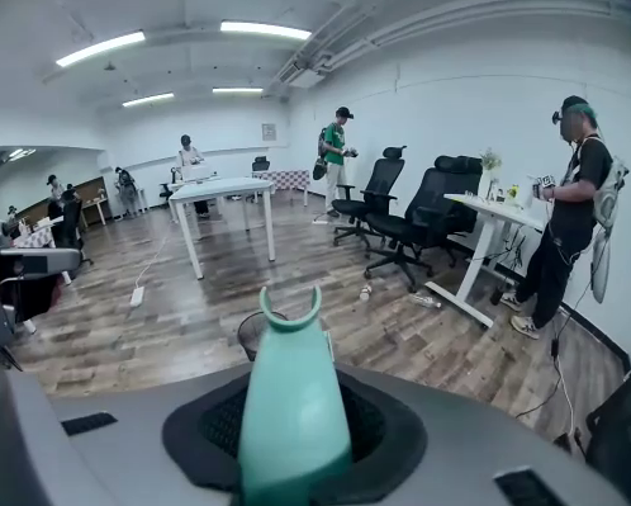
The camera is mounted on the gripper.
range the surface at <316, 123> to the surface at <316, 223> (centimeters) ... 309
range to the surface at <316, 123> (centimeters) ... 428
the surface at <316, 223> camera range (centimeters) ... 288
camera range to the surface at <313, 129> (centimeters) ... 444
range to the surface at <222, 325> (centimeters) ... 107
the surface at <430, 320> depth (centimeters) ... 115
